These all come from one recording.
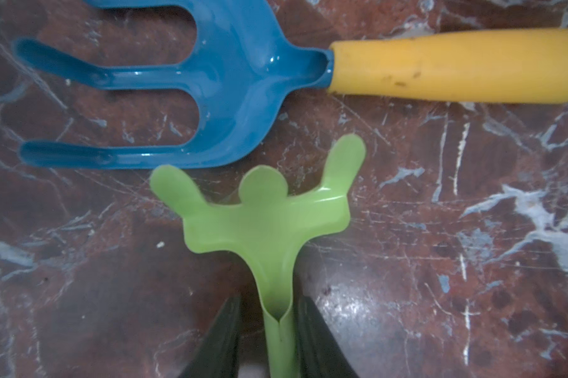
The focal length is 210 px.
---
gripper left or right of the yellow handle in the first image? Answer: left
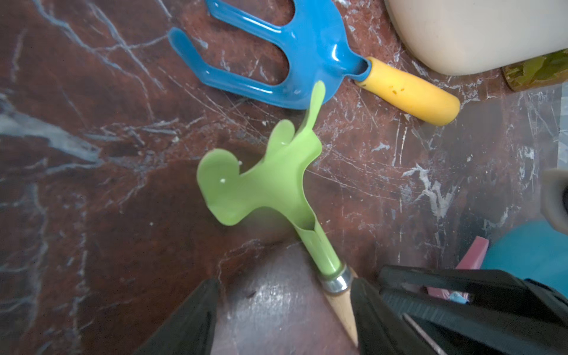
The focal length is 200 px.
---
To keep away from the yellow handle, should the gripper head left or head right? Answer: left
